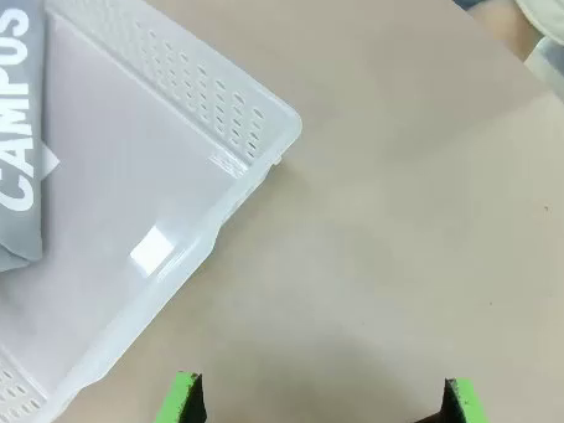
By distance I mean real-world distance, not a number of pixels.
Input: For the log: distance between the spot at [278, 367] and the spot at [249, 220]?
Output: About 89 mm
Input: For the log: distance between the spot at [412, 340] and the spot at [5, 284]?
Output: About 256 mm
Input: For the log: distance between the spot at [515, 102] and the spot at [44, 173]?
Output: About 344 mm
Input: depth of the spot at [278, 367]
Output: About 247 mm
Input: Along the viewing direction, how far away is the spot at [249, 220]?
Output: About 267 mm
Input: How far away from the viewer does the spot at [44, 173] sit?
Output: About 262 mm
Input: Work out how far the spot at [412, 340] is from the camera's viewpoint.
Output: About 257 mm
